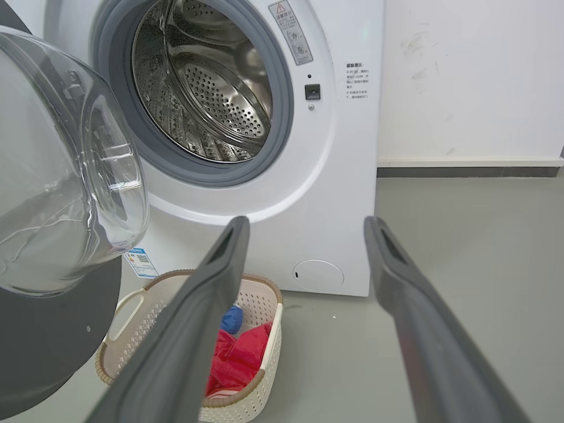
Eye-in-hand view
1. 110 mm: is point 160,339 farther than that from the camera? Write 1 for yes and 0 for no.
0
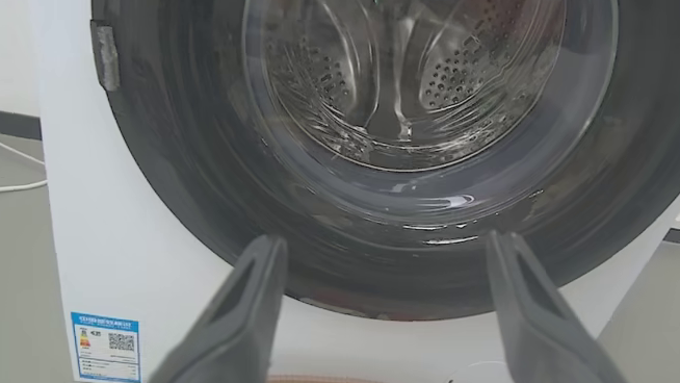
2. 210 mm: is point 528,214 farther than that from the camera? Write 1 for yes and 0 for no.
1
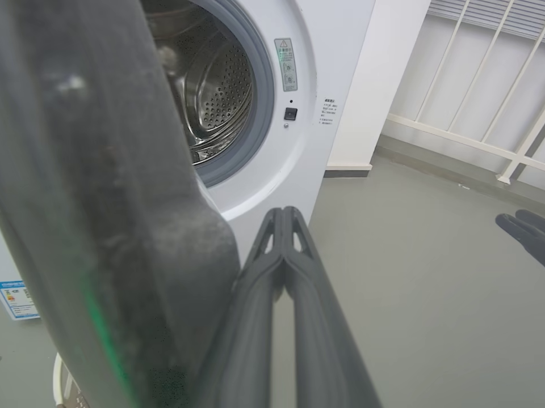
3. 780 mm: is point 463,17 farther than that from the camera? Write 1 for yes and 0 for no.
1
